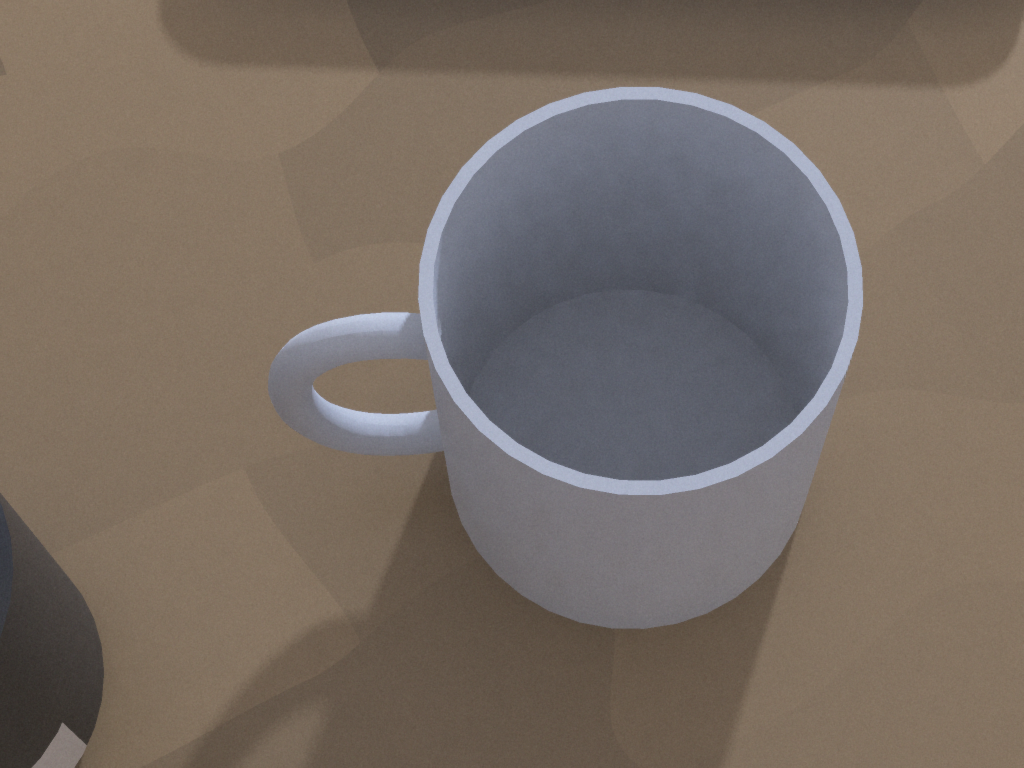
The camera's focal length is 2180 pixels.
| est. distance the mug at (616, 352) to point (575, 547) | 9.1 centimeters |
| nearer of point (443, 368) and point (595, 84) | point (443, 368) |
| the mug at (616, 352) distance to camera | 54.8 centimeters |
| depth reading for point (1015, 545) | 53.1 centimeters |
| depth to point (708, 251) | 52.1 centimeters |
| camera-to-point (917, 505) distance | 53.5 centimeters |
